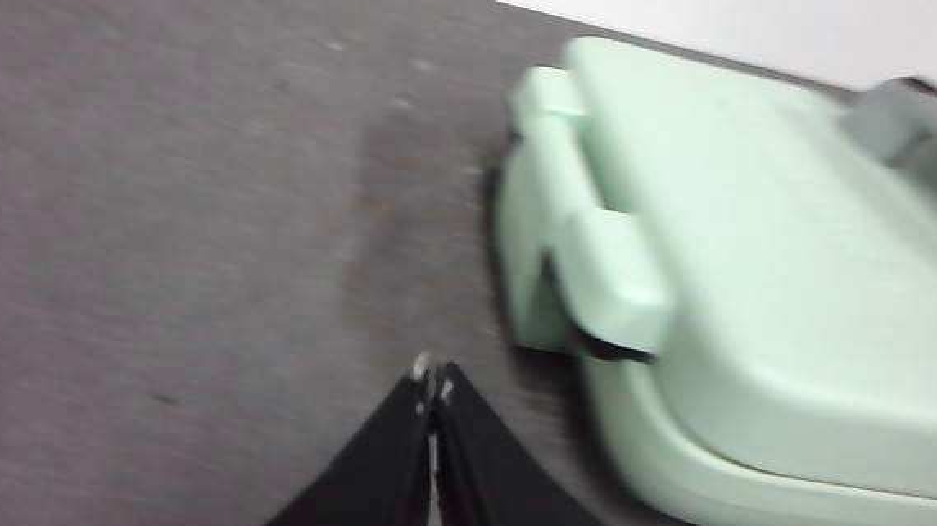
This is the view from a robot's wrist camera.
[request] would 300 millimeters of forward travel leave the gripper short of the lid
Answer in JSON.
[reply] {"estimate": false}
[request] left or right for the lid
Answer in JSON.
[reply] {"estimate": "right"}
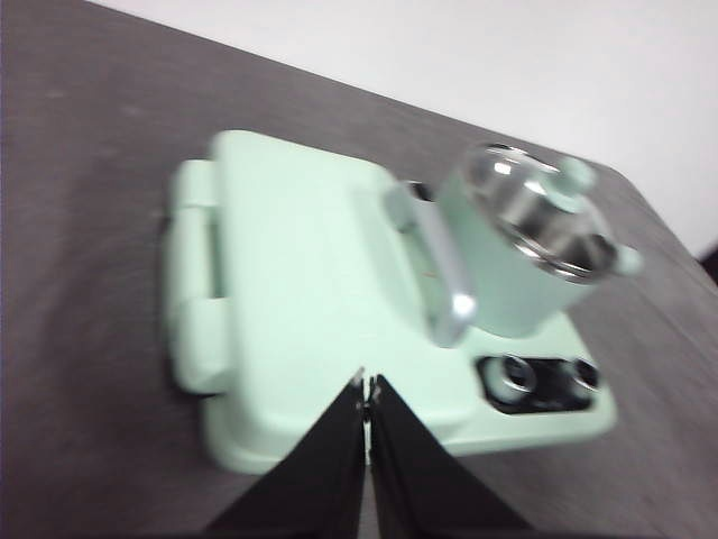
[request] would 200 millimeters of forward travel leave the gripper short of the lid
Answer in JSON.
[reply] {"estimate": true}
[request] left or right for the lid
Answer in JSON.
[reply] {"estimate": "right"}
